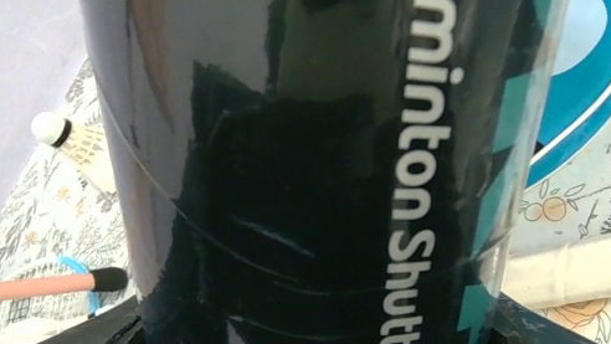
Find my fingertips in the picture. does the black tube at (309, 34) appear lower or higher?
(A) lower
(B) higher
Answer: B
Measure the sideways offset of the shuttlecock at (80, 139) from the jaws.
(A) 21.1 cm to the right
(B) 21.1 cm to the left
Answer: B
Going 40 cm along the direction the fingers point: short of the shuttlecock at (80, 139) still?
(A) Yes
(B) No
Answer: B
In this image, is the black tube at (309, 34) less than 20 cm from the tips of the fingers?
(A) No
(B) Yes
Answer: B
